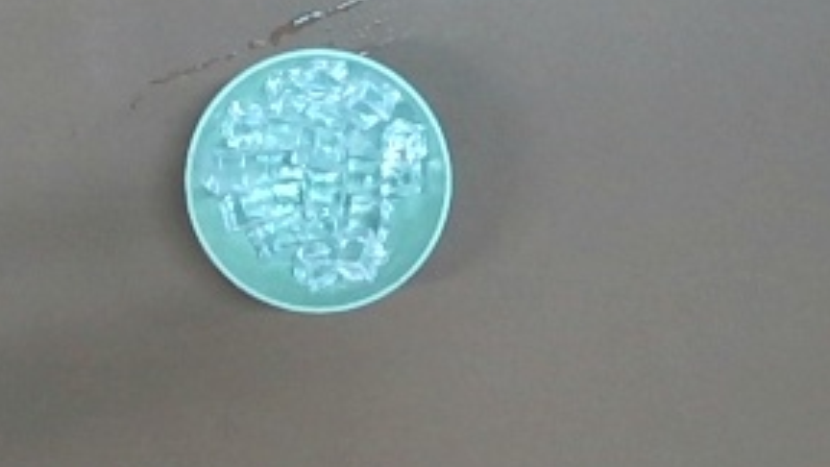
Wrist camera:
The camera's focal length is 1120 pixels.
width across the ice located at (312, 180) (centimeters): 10.1
